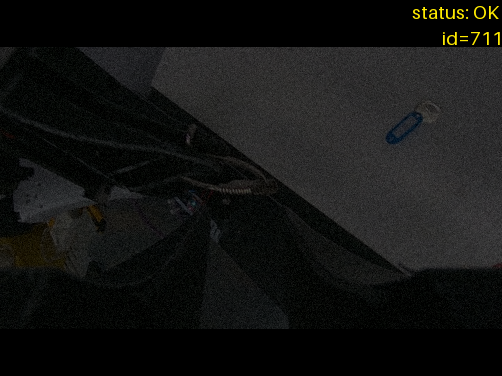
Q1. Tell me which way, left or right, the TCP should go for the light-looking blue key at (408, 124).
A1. Right, judging by the image.

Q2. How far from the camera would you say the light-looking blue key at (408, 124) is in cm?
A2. Roughly 36.6 cm from the viewpoint.

